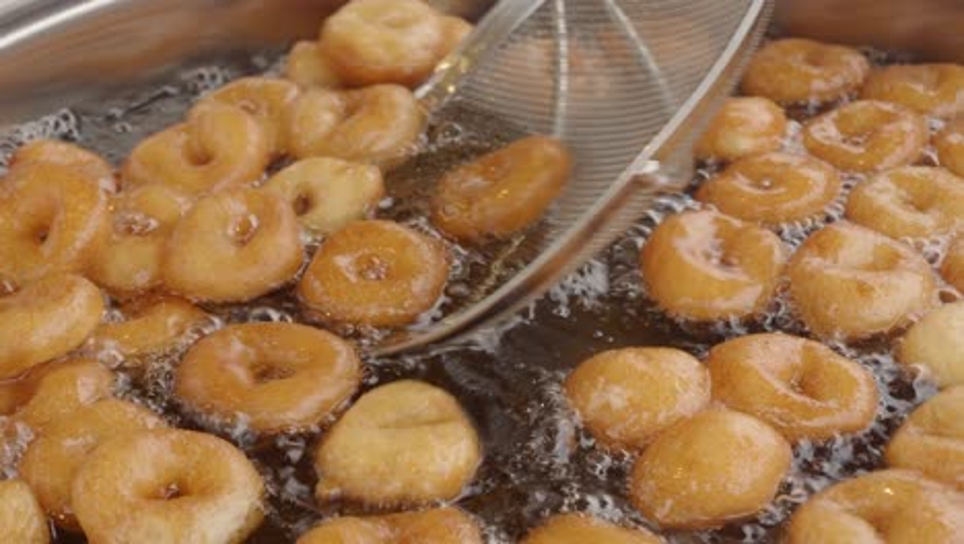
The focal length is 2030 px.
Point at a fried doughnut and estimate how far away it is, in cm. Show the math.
Position in the image: (268, 376)
Edge pixels: (176, 378), (361, 374)
Apparent size = √((361 - 176)² + (378 - 374)²) = 185 px
Real size ≈ 6.4 cm
Depth = focal length × real size / apparent size = 2030 × 6.4 / 185 = 70.2 cm
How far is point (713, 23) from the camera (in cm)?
78.3
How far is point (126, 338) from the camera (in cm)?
71.9
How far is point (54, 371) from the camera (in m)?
0.702
